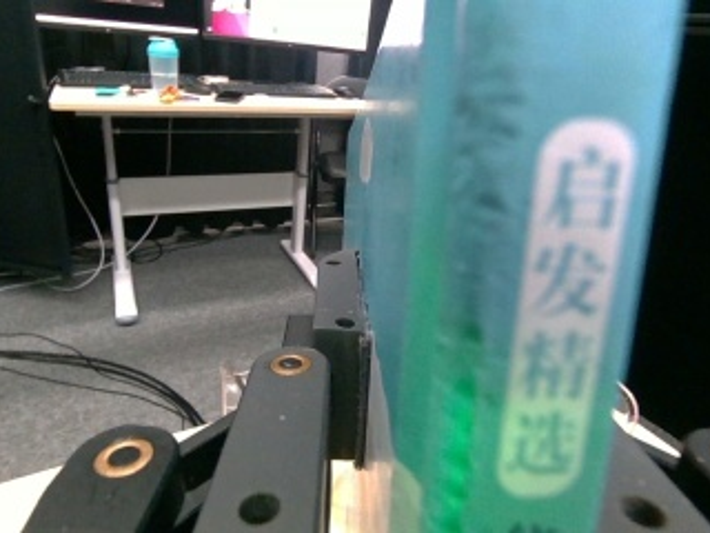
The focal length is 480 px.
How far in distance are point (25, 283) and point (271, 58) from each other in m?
1.271

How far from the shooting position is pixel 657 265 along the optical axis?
1102mm

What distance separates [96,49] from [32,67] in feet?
1.043

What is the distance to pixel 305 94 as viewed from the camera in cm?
170.2

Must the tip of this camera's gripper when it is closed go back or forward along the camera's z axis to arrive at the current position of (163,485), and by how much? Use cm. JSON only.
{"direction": "back", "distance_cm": 5.6}

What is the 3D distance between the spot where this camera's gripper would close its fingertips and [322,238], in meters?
2.402

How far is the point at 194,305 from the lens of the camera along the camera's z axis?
5.831 ft

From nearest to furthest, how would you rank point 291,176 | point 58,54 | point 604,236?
point 604,236 → point 58,54 → point 291,176

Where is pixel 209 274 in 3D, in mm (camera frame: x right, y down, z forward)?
(-609, 33, 1997)

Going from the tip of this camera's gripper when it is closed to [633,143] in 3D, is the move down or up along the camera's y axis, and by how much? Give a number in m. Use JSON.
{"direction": "up", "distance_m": 0.018}

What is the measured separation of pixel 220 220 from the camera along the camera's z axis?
2348mm

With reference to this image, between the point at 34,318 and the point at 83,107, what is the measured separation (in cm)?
76.1

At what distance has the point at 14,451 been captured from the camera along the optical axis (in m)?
1.111

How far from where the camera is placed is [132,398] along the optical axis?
131.8cm

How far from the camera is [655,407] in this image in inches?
44.26

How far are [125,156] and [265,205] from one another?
60.7 cm

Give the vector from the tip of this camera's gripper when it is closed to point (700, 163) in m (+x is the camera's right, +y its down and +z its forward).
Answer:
(0.708, -0.221, 0.896)

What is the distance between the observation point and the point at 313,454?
59 millimetres

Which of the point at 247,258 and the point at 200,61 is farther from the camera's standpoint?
the point at 247,258

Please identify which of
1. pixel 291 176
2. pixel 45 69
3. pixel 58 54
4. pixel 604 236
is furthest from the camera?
pixel 291 176

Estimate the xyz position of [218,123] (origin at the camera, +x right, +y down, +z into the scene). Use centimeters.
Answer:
(-52.2, -54.6, 182.2)

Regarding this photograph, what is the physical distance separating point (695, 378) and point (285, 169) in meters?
1.604

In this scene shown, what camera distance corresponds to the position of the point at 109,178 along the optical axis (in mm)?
1657

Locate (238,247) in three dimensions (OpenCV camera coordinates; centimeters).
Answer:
(-55.2, -8.9, 226.4)

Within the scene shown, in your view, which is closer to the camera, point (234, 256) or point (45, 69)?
point (45, 69)

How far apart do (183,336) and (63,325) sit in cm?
39.2

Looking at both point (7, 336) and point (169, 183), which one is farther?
point (169, 183)
